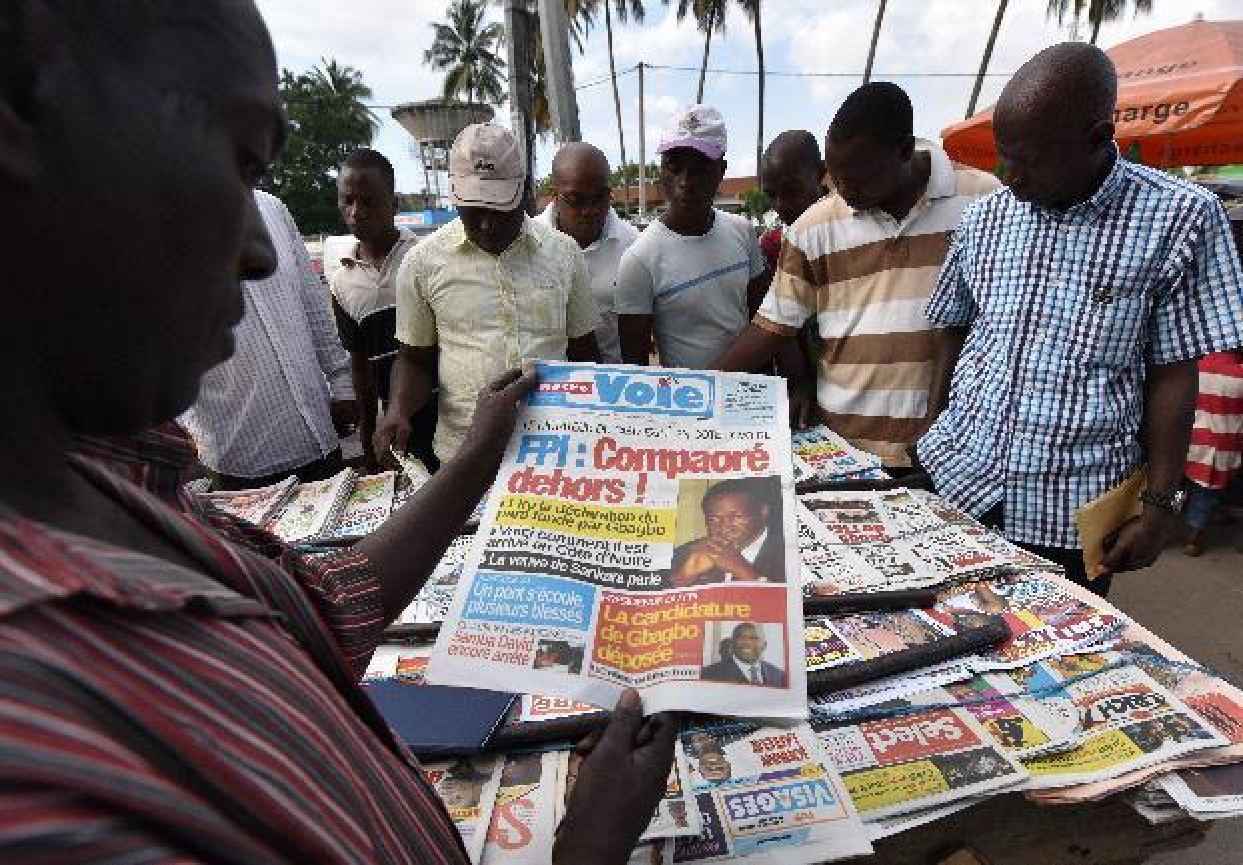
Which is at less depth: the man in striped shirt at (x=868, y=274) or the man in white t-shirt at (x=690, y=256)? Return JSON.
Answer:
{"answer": "man in striped shirt"}
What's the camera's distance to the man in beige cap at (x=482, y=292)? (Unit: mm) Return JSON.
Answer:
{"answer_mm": 2154}
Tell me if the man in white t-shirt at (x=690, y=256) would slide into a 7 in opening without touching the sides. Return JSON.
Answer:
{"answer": false}
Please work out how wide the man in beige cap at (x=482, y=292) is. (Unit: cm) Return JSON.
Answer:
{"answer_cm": 50.3}
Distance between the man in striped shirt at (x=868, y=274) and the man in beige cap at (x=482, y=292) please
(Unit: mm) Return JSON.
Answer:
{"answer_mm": 935}
